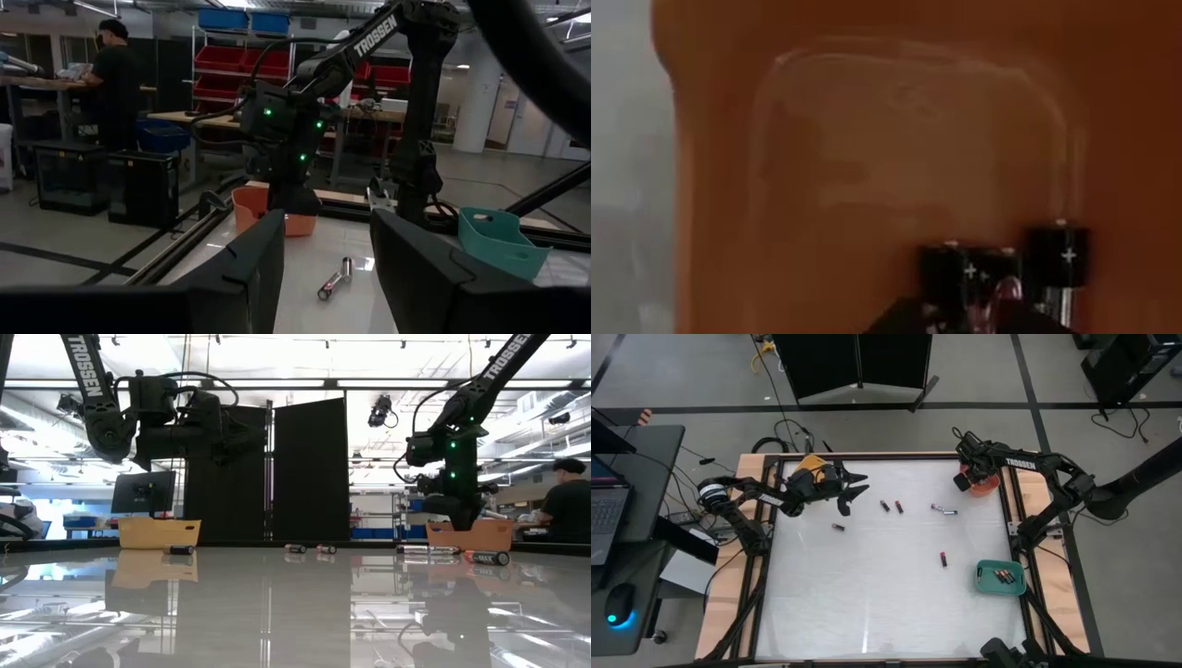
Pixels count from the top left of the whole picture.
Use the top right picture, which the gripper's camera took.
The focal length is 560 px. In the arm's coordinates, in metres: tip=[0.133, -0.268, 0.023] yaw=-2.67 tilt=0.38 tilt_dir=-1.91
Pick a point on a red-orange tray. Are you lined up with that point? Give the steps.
Red-orange tray: pixel (794, 188)
Spot straight below the gripper: (940, 309)
Gap right in the image ≈ -0.028 m
Gap up in the image ≈ 0.026 m
Image right, in the arm's axes = (cos(yaw), sin(yaw)) = (cos(-2.67), sin(-2.67)) = (-0.891, -0.454)
Image up, in the arm's axes = (-sin(yaw), cos(yaw)) = (0.454, -0.891)
Move = gap right × image right + gap up × image up = -0.028 × (-0.891, -0.454) + 0.026 × (0.454, -0.891) = (0.037, -0.010) m
New position = tip + move = (0.133, -0.268) + (0.037, -0.010) = (0.170, -0.278) m
Length of the move = √(0.037² + (-0.010)²) = 0.038 m
Lined up (within 0.02 m)? 0.038 ≥ 0.02, so no
